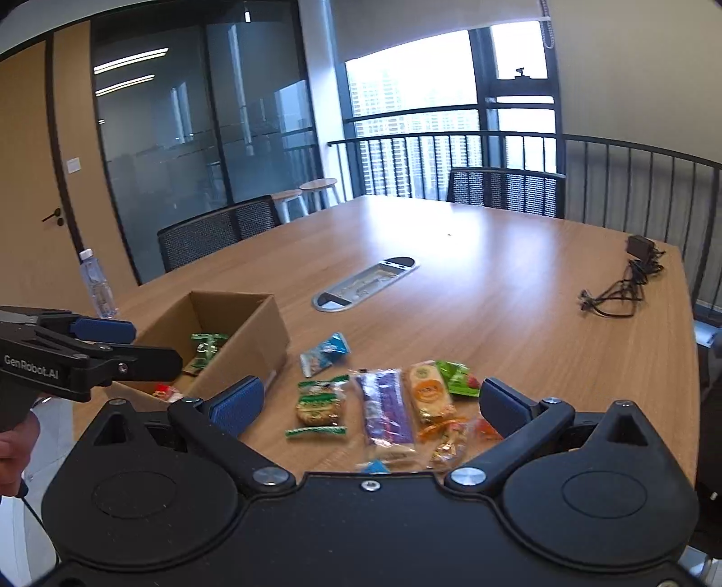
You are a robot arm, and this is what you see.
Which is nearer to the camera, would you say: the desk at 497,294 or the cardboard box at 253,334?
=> The cardboard box
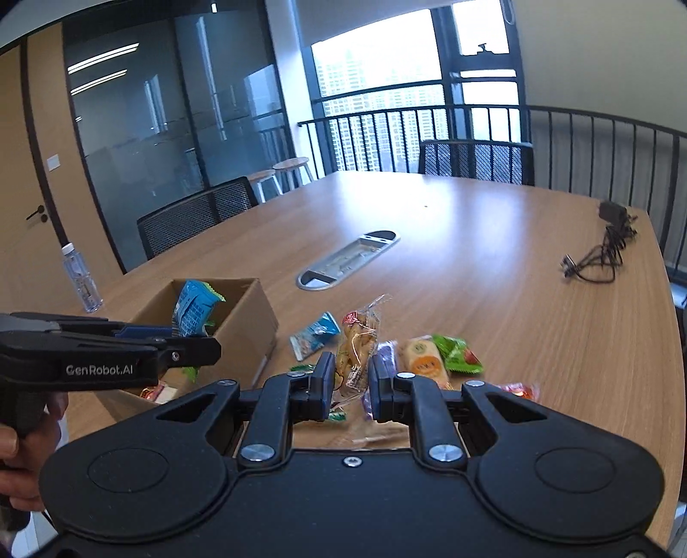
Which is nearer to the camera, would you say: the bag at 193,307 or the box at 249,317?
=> The bag
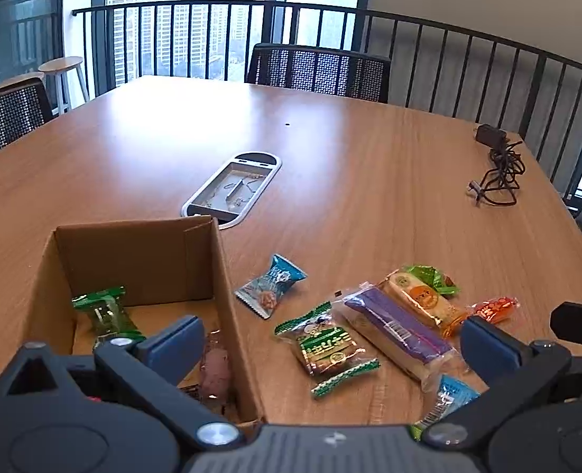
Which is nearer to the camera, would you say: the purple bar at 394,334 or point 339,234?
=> The purple bar at 394,334
